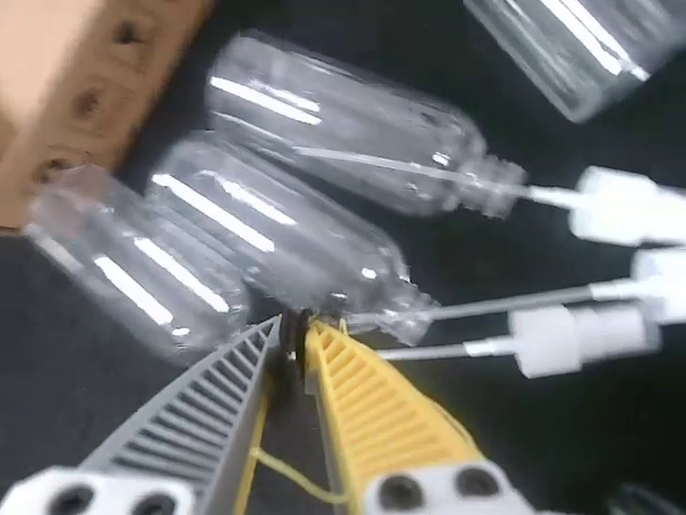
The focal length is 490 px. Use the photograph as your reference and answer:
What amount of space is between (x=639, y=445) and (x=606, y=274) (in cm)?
6.0

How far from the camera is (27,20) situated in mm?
266

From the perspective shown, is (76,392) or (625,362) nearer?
(625,362)

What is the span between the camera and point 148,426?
88 millimetres

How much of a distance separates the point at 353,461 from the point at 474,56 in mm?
168

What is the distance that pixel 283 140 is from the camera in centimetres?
20.2

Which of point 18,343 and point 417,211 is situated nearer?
point 417,211

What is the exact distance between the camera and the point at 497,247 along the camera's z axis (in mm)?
187

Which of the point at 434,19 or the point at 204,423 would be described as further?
the point at 434,19

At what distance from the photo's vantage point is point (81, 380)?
9.84 inches

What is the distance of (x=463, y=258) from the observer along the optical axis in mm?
191

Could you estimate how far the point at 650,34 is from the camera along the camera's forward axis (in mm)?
175

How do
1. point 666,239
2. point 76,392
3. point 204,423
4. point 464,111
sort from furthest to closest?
point 76,392 → point 464,111 → point 666,239 → point 204,423

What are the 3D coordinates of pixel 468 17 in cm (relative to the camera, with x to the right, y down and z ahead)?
(5.5, -9.3, 19.7)

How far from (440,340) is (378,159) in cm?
7.5

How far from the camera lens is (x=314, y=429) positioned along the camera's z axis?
0.677 ft

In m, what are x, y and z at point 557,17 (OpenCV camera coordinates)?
(0.084, -0.086, 0.181)

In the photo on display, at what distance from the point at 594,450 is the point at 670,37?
0.149 metres

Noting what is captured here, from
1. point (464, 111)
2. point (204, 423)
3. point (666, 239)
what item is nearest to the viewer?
point (204, 423)

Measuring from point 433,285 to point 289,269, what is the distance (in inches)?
2.26

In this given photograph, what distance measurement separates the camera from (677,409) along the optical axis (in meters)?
0.165

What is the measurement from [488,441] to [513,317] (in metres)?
0.048

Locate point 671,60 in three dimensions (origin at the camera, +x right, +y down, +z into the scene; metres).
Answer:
(0.121, -0.067, 0.172)
